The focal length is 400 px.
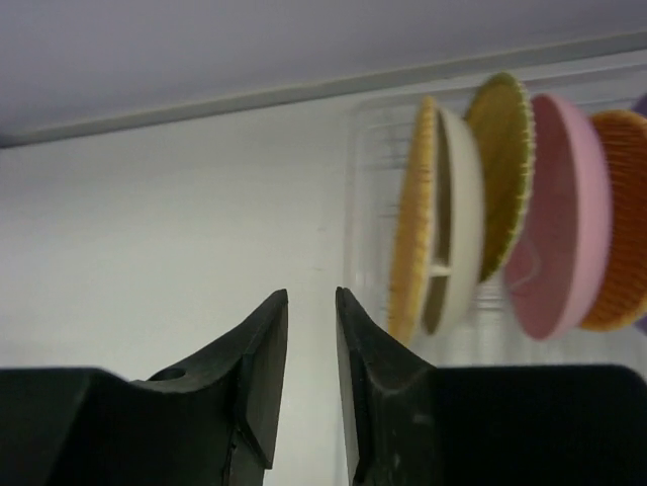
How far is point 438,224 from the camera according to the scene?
0.246m

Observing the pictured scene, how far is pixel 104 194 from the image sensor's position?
622mm

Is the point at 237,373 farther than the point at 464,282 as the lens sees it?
No

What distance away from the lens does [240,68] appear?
56.8 centimetres

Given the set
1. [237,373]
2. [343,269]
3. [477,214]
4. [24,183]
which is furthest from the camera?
[24,183]

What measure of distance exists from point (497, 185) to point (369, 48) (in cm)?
31.1

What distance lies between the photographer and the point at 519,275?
0.371m

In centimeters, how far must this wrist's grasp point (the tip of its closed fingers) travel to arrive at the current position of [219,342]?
5.8

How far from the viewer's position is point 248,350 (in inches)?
3.52

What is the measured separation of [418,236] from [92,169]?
0.609 metres

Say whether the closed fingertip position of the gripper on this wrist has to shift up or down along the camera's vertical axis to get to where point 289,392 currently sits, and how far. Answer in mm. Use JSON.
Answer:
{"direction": "down", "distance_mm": 144}

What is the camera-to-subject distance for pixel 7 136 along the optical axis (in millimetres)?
714

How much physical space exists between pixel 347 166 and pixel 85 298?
0.416 m

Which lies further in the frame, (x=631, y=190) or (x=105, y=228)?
(x=105, y=228)

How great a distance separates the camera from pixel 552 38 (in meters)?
0.482

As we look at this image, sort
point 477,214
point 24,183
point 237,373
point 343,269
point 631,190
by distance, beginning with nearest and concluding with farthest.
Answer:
point 237,373, point 477,214, point 631,190, point 343,269, point 24,183

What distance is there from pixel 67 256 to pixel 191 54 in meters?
0.354

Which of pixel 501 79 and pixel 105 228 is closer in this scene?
pixel 501 79

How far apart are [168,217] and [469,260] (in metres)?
0.451

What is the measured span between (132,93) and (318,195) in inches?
14.36

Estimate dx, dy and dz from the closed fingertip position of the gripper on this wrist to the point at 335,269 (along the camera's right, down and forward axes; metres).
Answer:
(0.017, 0.009, 0.327)

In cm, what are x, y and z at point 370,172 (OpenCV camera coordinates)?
(5.6, -9.2, 50.2)

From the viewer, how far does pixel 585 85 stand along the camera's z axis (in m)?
0.458

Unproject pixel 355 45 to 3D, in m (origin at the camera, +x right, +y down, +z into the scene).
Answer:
(0.039, -0.262, 0.518)

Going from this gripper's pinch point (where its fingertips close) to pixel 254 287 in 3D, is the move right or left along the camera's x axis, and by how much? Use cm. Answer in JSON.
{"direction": "left", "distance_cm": 8.4}

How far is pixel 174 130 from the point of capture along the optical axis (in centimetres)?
62.3

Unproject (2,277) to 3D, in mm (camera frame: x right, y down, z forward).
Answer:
(-513, 51, 627)
